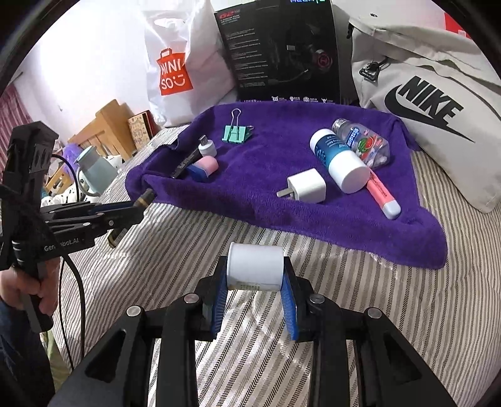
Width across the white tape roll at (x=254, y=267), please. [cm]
Roughly 3.1 centimetres.

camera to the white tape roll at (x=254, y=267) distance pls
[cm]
Roughly 10.1 centimetres.

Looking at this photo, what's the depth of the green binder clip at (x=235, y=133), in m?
Roughly 0.274 metres.

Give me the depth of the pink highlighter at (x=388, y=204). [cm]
Roughly 14.6 centimetres.

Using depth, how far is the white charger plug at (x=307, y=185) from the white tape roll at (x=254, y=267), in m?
Roughly 0.093 metres.

